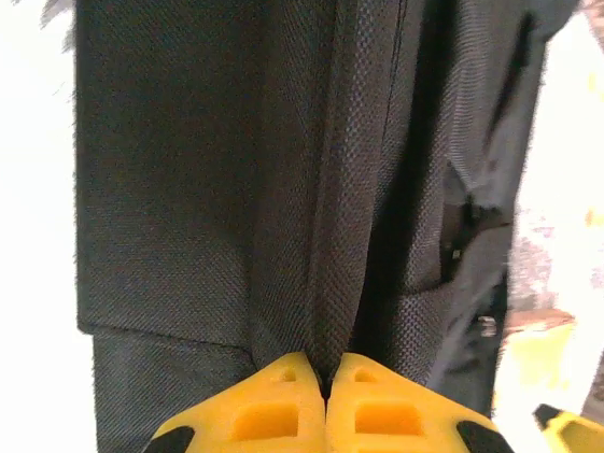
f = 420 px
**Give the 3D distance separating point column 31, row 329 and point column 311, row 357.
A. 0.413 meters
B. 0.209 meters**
B.

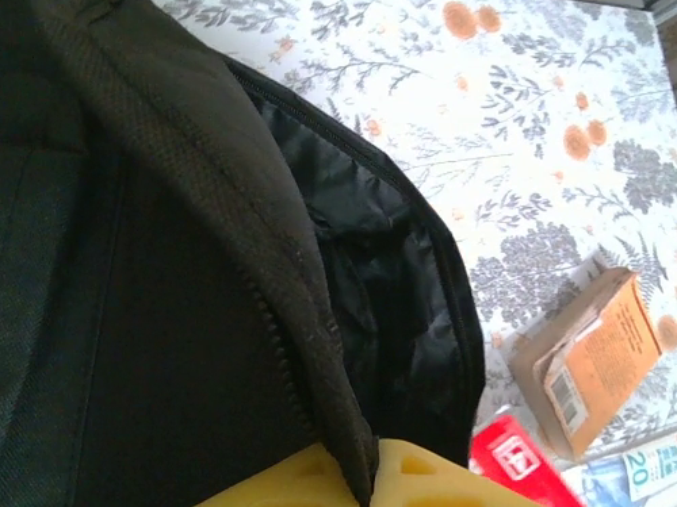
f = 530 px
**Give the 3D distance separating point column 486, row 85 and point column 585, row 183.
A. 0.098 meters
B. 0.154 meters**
B.

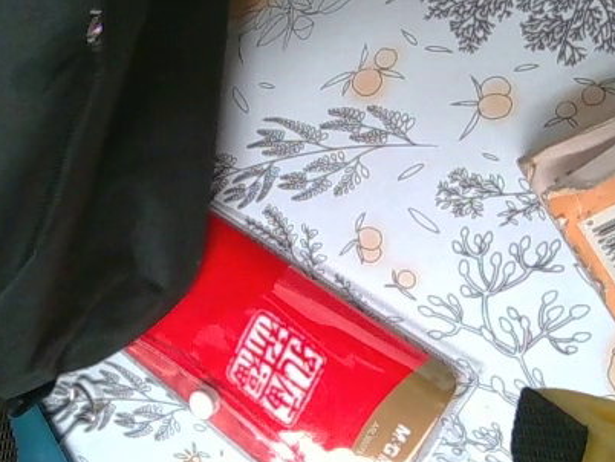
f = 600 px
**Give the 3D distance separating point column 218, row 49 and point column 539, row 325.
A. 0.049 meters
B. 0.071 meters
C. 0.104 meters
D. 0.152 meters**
D.

